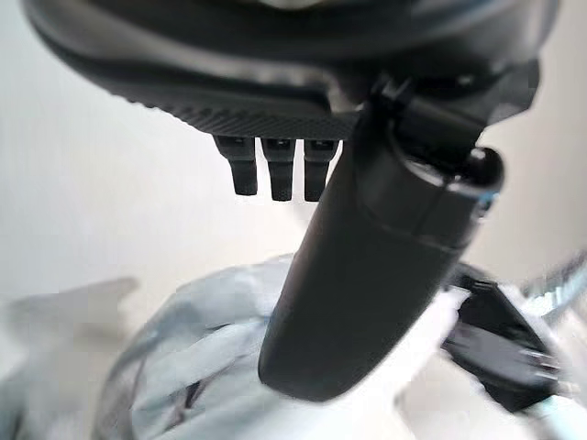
Along the viewing direction, how far away is the point at column 159, row 120?
a) 67.4 centimeters
b) 22.2 centimeters
c) 38.7 centimeters
c)

Along the viewing direction, how far away is the point at column 192, row 364?
a) 15.8 centimeters
b) 76.0 centimeters
c) 7.2 centimeters
d) 34.6 centimeters
a)

Along the viewing direction, how far away is the point at column 332, row 384?
a) 5.6 centimeters
b) 8.8 centimeters
b)

Along the viewing direction, how far away is the point at column 70, row 279?
a) 19.5 centimeters
b) 40.2 centimeters
b)

Along the viewing direction, how far away is the point at column 317, row 73?
a) 3.2 centimeters
b) 1.2 centimeters
c) 2.0 centimeters
d) 5.1 centimeters
d)

Along the viewing direction, how far away is the point at column 325, row 148?
a) 19.8 centimeters
b) 33.0 centimeters
c) 11.9 centimeters
c)

How distant is the point at column 317, row 73 from the point at column 325, row 148?
a) 6.9 centimeters
b) 13.6 centimeters
c) 3.5 centimeters
a)

Quick check: how far is the point at column 275, row 415 from the point at column 159, row 120?
a) 84.9 centimeters
b) 39.8 centimeters
c) 386.0 centimeters
d) 181.1 centimeters
b)

